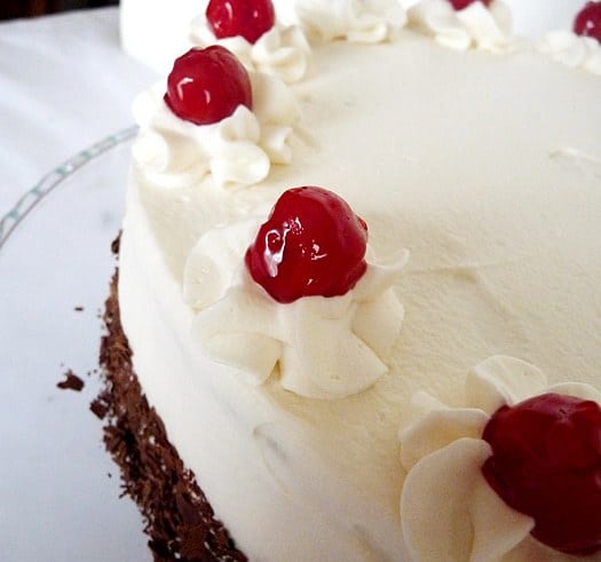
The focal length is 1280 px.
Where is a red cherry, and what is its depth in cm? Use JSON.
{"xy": [308, 246], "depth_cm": 22.4}
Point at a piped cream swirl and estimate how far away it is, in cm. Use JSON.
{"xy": [295, 326], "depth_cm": 22.9}
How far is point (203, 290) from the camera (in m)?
0.242
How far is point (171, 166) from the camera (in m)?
0.273
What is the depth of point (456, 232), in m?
0.273
